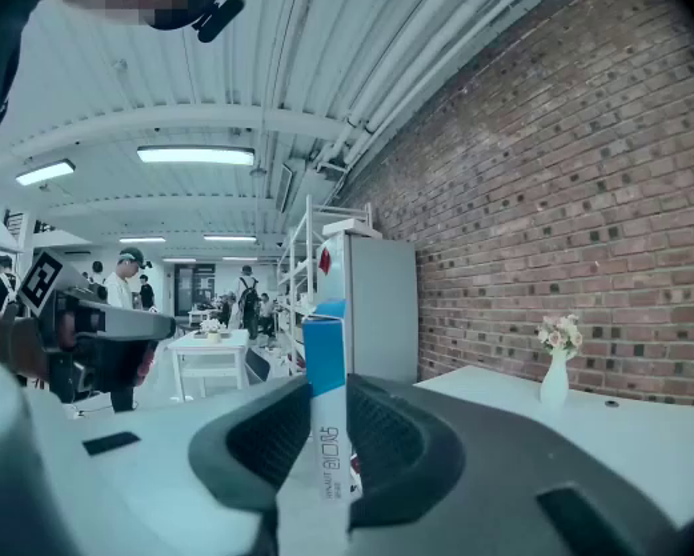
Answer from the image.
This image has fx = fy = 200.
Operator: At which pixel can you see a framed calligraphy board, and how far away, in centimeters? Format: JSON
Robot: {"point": null, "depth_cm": null}
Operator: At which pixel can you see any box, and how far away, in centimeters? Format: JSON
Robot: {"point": [325, 343], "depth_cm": 10}
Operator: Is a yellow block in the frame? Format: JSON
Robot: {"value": false}
